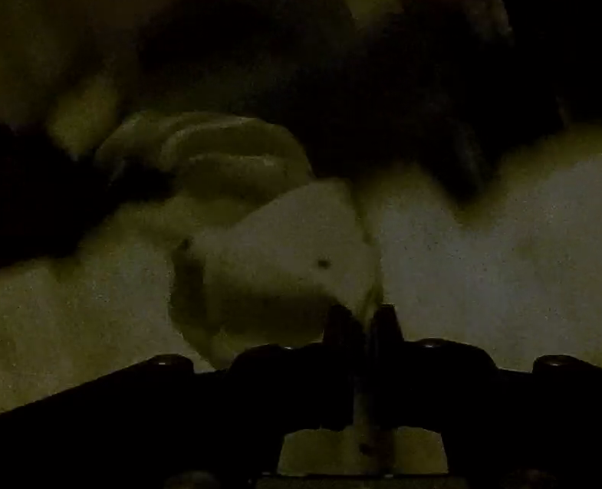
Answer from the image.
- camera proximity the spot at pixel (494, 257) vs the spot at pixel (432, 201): spot at pixel (494, 257)
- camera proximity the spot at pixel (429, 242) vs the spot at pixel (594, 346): spot at pixel (594, 346)
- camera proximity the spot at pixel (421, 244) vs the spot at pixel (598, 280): spot at pixel (598, 280)
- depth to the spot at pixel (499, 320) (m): 0.424
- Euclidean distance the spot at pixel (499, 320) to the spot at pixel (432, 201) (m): 0.164
